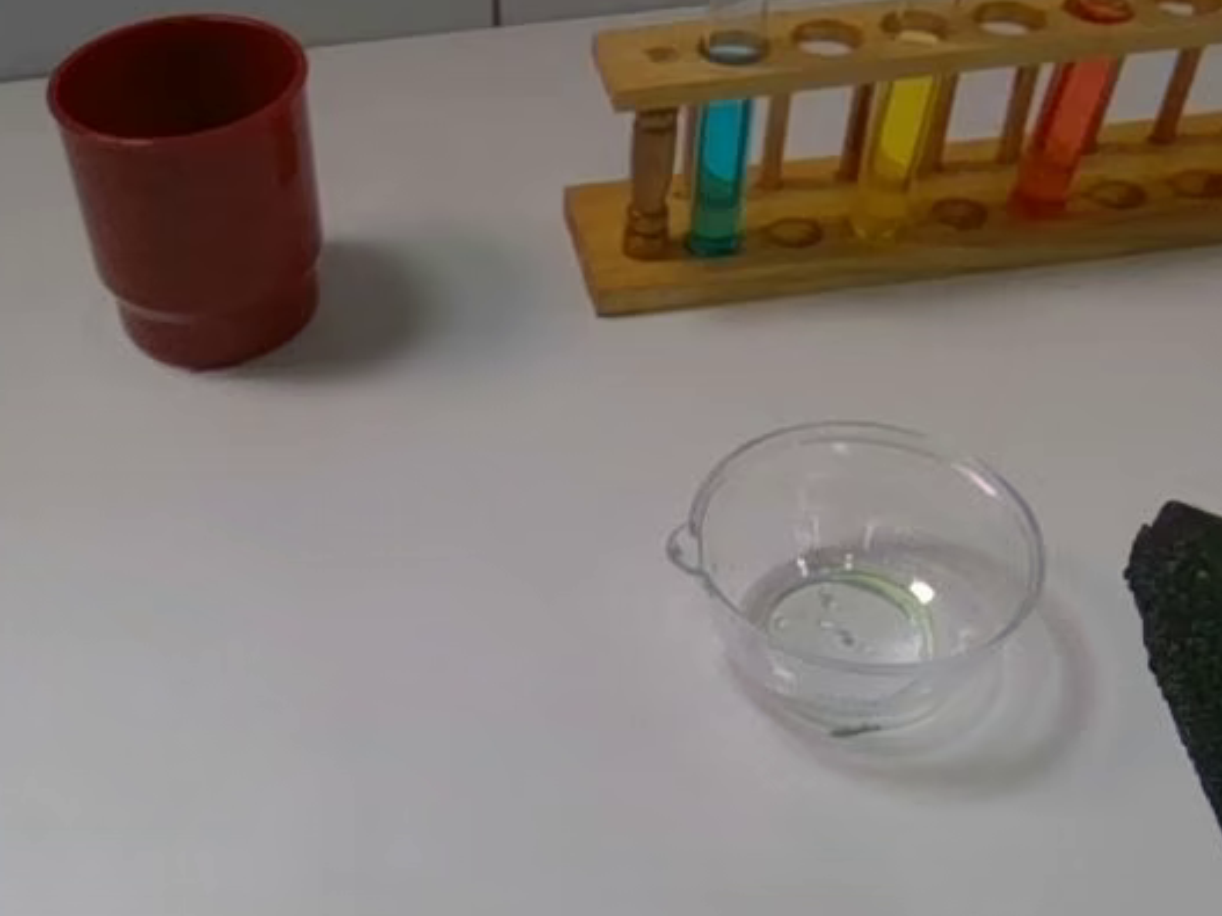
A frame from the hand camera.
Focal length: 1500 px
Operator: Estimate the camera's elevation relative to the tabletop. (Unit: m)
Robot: 0.321 m
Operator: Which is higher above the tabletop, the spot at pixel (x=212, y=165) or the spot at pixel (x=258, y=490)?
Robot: the spot at pixel (x=212, y=165)
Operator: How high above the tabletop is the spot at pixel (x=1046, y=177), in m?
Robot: 0.021 m
